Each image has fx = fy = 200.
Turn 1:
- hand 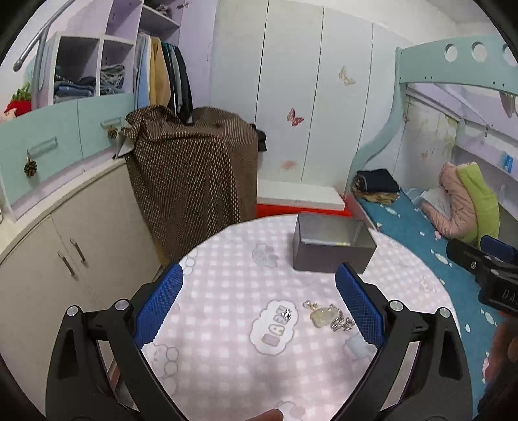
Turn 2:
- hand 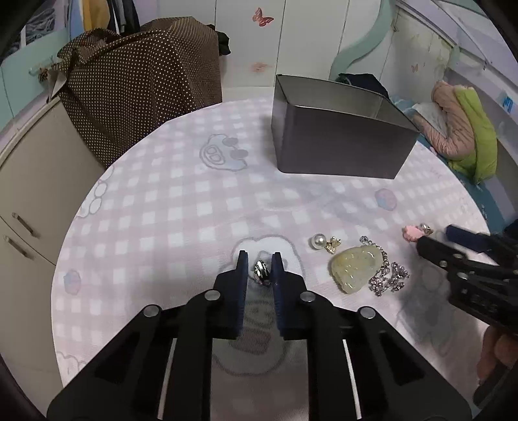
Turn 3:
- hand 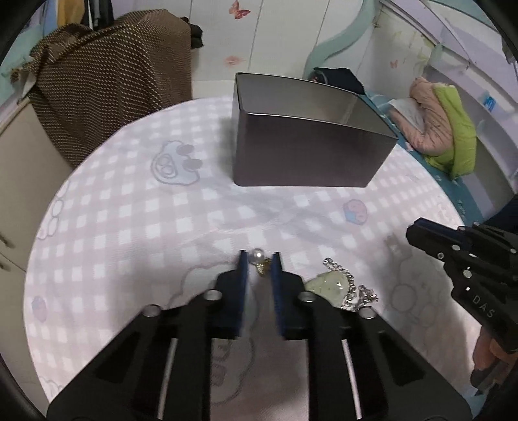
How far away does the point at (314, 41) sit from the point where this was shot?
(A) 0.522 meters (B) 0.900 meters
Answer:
(B)
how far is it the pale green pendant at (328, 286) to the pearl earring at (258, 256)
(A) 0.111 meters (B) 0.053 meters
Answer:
(B)
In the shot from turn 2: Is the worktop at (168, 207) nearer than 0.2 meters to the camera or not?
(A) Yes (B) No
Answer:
(A)
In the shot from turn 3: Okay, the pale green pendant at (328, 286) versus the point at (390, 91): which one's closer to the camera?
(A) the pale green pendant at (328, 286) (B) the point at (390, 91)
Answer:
(A)
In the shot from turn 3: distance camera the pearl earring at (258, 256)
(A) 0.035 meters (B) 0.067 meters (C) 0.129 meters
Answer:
(C)
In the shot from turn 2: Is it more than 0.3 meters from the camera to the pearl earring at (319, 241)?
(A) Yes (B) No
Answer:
(B)
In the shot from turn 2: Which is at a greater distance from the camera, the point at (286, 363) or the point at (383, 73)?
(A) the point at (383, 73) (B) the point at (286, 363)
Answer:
(A)
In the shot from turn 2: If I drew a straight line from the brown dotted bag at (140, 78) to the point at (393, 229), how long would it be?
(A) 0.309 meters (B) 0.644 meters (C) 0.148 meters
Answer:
(B)
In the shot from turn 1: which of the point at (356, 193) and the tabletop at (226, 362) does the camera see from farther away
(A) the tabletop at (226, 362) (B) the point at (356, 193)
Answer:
(B)
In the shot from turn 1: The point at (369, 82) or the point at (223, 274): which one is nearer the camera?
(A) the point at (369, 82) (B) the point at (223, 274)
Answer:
(B)
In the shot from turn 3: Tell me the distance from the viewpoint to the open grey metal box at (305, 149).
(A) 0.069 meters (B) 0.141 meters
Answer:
(B)
